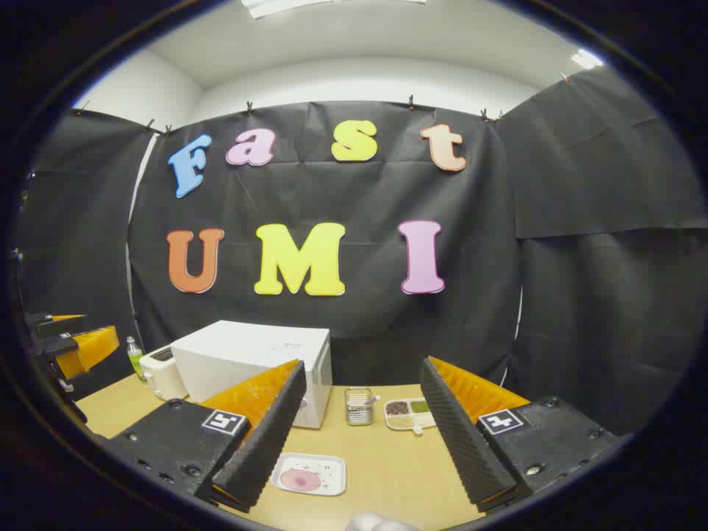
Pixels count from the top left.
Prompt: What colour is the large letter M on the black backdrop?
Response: Yellow

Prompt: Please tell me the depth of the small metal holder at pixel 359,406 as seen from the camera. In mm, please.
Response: 551 mm.

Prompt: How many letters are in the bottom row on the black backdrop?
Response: Three letters

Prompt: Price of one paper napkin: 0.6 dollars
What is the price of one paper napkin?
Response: One paper napkin costs 0.6 dollars.

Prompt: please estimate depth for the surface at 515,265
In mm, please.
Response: 793 mm.

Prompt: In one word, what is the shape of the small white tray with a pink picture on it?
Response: Rectangular

